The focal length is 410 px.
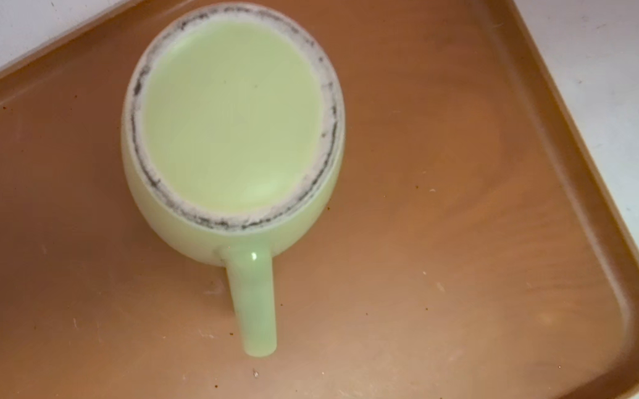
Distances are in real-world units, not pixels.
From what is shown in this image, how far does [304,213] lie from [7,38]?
7.55 inches

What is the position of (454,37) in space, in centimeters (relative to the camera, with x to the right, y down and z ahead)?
(6.3, -7.6, 24.0)

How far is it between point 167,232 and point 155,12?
0.466 feet

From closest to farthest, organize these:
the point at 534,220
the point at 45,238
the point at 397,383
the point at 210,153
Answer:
the point at 210,153 < the point at 45,238 < the point at 397,383 < the point at 534,220

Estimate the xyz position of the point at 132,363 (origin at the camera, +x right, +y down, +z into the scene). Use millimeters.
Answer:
(-93, 77, 188)

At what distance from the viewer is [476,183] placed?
237 mm

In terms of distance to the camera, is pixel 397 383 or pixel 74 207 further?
pixel 397 383

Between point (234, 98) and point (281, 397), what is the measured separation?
15.1 centimetres

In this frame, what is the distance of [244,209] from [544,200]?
0.186m

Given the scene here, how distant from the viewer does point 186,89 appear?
0.357 ft

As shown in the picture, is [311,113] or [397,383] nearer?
[311,113]

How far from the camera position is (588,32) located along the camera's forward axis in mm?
259

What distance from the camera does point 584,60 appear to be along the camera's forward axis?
257mm

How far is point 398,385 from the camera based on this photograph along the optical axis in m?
0.219

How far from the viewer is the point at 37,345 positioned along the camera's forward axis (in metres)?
0.177

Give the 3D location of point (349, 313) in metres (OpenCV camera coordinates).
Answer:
(0.013, 0.054, 0.216)

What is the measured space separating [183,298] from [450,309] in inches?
5.28

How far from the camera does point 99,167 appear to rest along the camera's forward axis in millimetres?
192

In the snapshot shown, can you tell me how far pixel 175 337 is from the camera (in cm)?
19.4

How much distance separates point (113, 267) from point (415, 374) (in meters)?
0.160

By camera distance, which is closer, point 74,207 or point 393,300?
point 74,207

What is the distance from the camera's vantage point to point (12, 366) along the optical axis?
6.81 inches

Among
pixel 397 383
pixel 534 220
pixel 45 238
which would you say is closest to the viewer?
pixel 45 238
